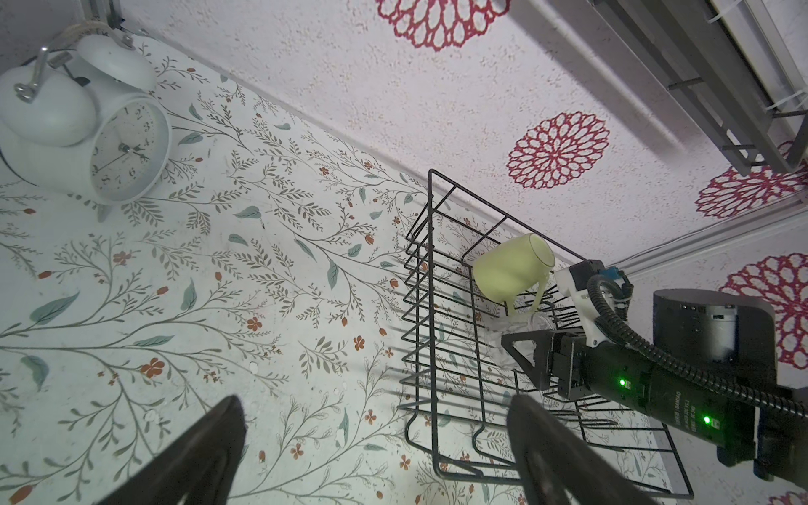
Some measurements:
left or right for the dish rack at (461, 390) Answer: right
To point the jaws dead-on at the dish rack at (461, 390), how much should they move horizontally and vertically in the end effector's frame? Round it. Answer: right 11 centimeters; down 25 centimeters
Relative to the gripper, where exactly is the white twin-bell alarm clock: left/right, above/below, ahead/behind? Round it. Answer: left 22 centimeters; up 7 centimeters; forward 16 centimeters
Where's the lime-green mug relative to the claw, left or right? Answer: right
